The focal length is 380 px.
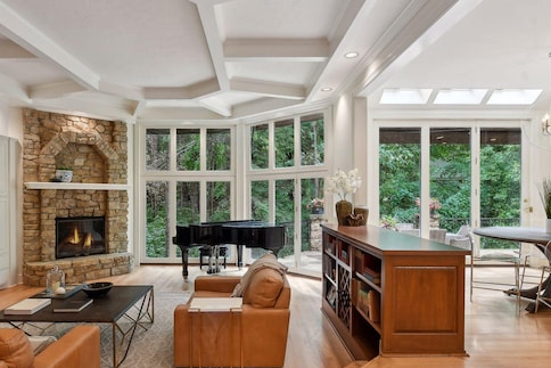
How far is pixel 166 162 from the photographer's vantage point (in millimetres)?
7848

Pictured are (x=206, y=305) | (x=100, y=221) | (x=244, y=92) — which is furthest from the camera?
(x=100, y=221)

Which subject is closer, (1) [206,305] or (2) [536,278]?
(1) [206,305]

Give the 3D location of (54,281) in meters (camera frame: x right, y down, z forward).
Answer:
(-2.22, 0.98, 3.65)

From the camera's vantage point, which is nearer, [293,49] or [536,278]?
[293,49]

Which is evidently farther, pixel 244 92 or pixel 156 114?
pixel 156 114

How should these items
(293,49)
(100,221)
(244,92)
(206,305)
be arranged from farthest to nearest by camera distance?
(100,221) → (244,92) → (293,49) → (206,305)

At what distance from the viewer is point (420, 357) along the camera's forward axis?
8.91 ft

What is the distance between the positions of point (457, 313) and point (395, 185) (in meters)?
4.36

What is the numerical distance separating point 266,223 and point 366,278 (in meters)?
3.72

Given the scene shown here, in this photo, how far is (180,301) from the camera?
16.8ft

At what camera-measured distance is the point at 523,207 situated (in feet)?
22.8

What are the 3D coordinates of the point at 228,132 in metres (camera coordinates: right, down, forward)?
(-1.00, -1.06, 7.94)

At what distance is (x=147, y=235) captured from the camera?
7735 millimetres

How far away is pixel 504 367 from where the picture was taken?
106 inches

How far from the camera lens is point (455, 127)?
7.04 meters

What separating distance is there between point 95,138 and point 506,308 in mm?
6707

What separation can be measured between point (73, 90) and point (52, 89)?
0.41 metres

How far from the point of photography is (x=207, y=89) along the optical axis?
587cm

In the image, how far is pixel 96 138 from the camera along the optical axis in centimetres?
679

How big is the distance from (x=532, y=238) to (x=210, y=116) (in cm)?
562

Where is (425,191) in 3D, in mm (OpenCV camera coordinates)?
(2658, 153, 6935)

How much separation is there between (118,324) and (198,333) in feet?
5.53
